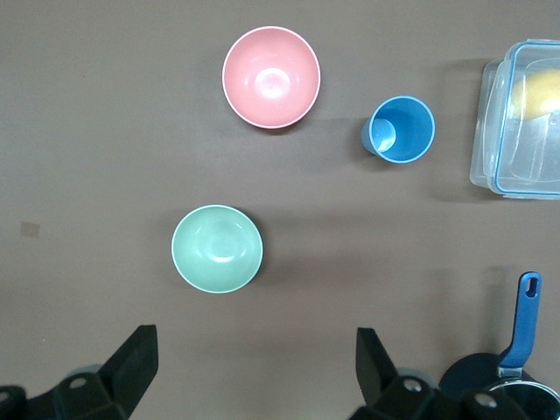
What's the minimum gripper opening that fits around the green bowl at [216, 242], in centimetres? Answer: Around 13.5 centimetres across.
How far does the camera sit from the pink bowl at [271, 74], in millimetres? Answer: The camera is 501 millimetres from the pink bowl at [271, 74].
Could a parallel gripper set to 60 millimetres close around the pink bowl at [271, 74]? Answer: no
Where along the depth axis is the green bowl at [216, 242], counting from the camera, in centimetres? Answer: Estimated at 54.6 centimetres.
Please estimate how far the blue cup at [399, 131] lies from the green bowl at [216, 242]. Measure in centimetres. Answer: Around 33.3 centimetres.
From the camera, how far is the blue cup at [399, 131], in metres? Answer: About 0.513 metres from the camera.
